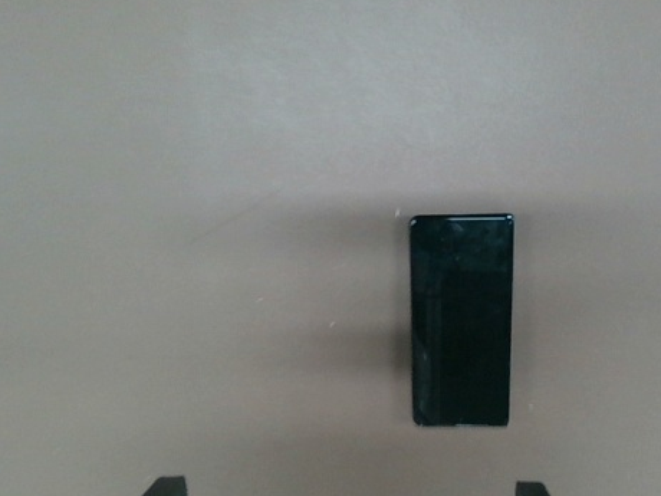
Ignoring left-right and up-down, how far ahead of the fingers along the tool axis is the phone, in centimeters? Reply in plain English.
The fingertips would draw level with the phone after a forward move of 22.4 centimeters.
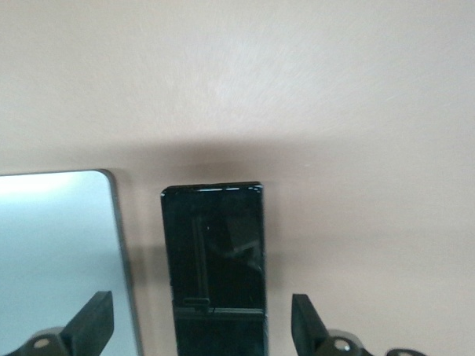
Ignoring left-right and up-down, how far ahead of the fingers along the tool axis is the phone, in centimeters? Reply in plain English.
The fingertips would draw level with the phone after a forward move of 5.1 centimeters.
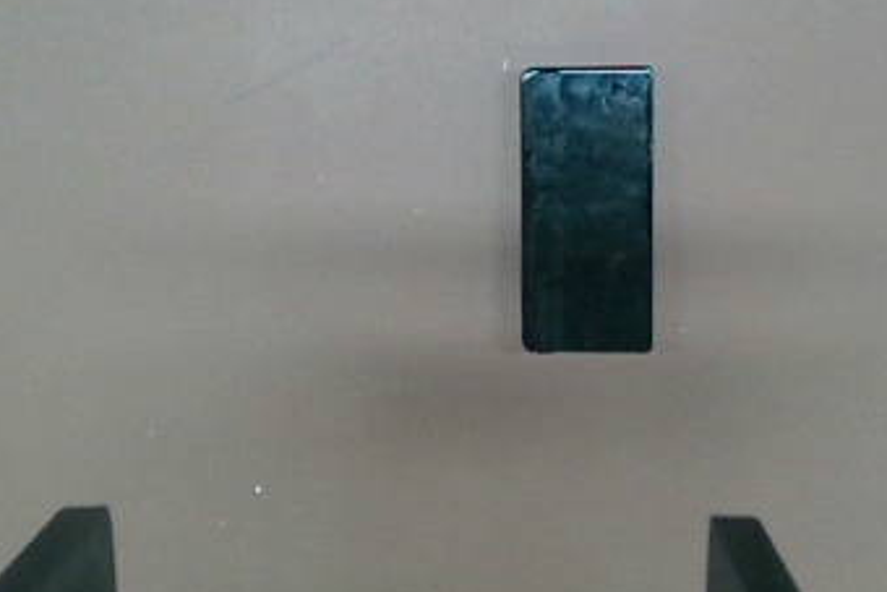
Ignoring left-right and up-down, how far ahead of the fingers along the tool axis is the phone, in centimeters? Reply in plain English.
The fingertips would draw level with the phone after a forward move of 38.9 centimeters.
